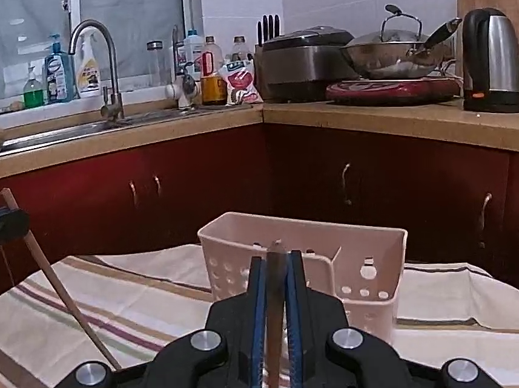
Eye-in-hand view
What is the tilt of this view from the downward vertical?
72 deg
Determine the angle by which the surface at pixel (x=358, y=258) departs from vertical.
4 deg
